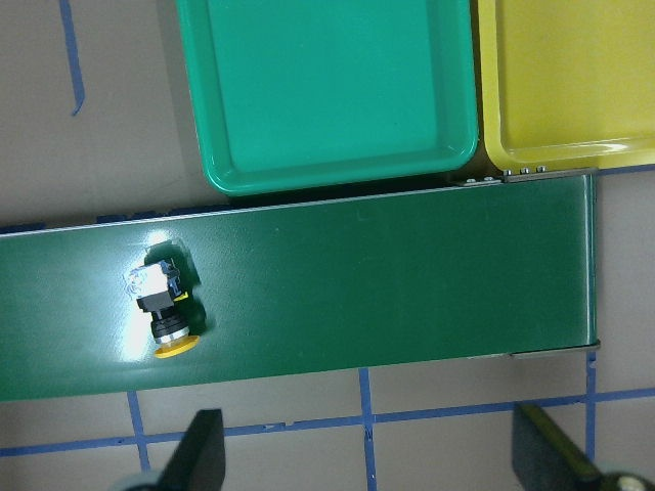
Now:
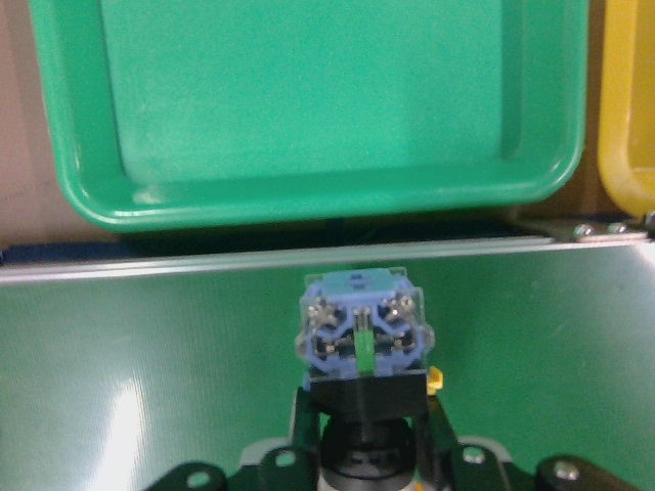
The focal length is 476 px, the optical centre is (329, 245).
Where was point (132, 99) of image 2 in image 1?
[236, 127]
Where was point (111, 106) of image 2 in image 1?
[226, 132]
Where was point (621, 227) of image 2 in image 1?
[490, 178]
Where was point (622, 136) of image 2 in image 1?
[497, 131]
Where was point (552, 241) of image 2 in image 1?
[453, 187]
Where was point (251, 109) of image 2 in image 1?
[299, 129]
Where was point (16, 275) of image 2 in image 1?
[197, 215]
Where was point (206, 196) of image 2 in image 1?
[278, 176]
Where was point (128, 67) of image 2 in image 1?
[234, 110]
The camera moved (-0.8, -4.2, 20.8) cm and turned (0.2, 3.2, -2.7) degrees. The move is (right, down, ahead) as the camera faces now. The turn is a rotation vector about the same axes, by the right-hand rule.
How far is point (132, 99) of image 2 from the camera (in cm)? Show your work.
In image 1: (236, 127)
Lens distortion: small
Corrected for the turn = (236, 127) rotated by (-0.2, -3.2, 2.7) degrees = (214, 122)
Parallax in x = 214 - 132 = 82 px
Pixels from centre = 214 - 329 = -115 px
Depth = (focal length * move right - pixels from centre * move ahead) / parallax = (476 * (-0.8) - (-115) * 20.8) / 82 = (-380.8 - (-2392)) / 82 = 2011.2 / 82 = 24.5 cm
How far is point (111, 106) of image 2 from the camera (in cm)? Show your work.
In image 1: (226, 132)
Lens distortion: small
Corrected for the turn = (226, 132) rotated by (-0.2, -3.2, 2.7) degrees = (203, 127)
Parallax in x = 203 - 111 = 92 px
Pixels from centre = 203 - 329 = -126 px
Depth = (focal length * move right - pixels from centre * move ahead) / parallax = (476 * (-0.8) - (-126) * 20.8) / 92 = (-380.8 - (-2620.8)) / 92 = 2240 / 92 = 24.3 cm
